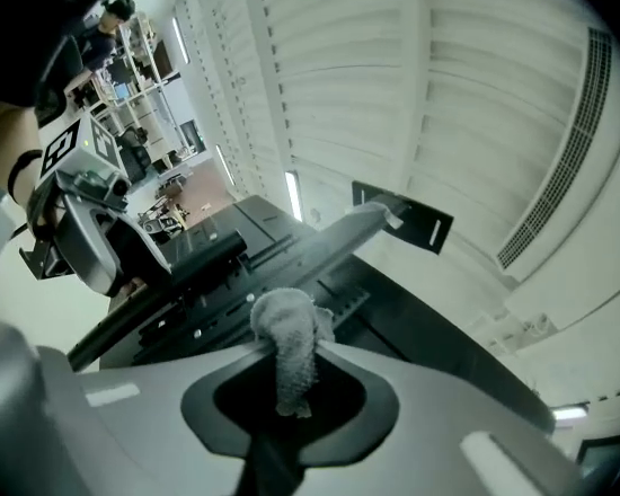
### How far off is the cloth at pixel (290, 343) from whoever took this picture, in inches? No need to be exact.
approx. 3 inches

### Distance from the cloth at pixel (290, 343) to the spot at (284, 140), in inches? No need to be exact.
approx. 105 inches

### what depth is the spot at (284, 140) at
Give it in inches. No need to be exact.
approx. 87 inches

